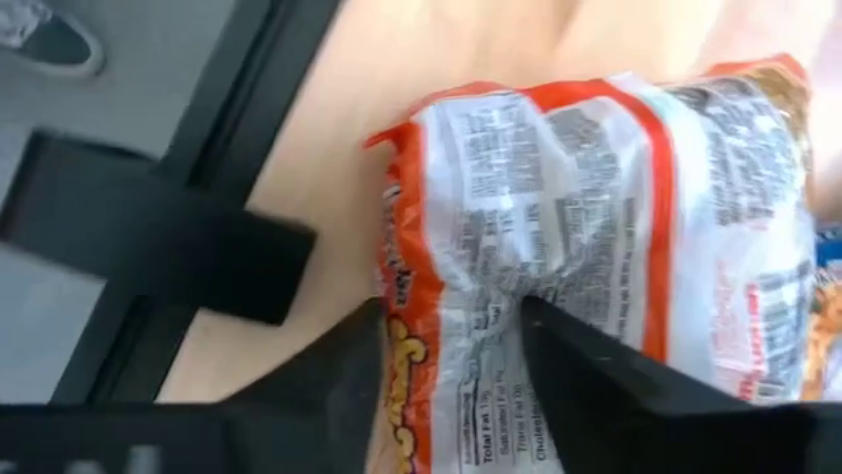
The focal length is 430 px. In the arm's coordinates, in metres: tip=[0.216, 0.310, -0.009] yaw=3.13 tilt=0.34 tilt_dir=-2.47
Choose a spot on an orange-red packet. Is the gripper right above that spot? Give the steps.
Orange-red packet: pixel (578, 225)
Spot straight below the gripper: (459, 311)
Gap right in the picture ≈ 0.015 m
Gap up in the picture ≈ 0.025 m
Picture right, in the arm's axes = (cos(yaw), sin(yaw)) = (cos(3.13), sin(3.13)) = (-1.000, 0.012)
Picture up, in the arm's axes = (-sin(yaw), cos(yaw)) = (-0.012, -1.000)
Move = gap right * picture right + gap up * picture up = 0.015 * (-1.000, 0.012) + 0.025 * (-0.012, -1.000) = (-0.015, -0.025) m
Target = tip + move = (0.216, 0.310) + (-0.015, -0.025) = (0.201, 0.285) m
Distance to move = sqrt((-0.015)^2 + (-0.025)^2) = 0.029 m
Lined up (within 0.02 m)? 0.029 >= 0.02, so no
